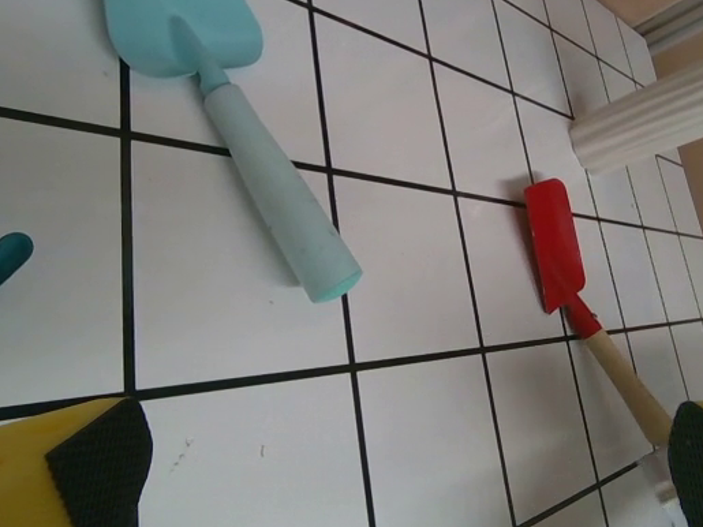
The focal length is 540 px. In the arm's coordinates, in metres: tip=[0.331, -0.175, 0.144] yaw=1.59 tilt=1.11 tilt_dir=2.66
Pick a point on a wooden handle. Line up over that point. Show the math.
Wooden handle: at (654, 422)
Spot straight below the gripper: (131, 451)
Offset right in the picture ≈ 0.327 m
Offset up in the picture ≈ 0.028 m
Picture right, in the arm's axes = (cos(yaw), sin(yaw)) = (cos(1.59), sin(1.59)) = (-0.019, 1.000)
Picture up, in the arm's axes = (-sin(yaw), cos(yaw)) = (-1.000, -0.019)
Move = offset right · picture right + offset up · picture up = 0.327 · (-0.019, 1.000) + 0.028 · (-1.000, -0.019) = (-0.034, 0.326) m
New position = tip + move = (0.331, -0.175) + (-0.034, 0.326) = (0.297, 0.151) m
Length of the move = √((-0.034)² + 0.326²) = 0.328 m
Lined up to begin with (within 0.02 m)? 0.328 ≥ 0.02, so no
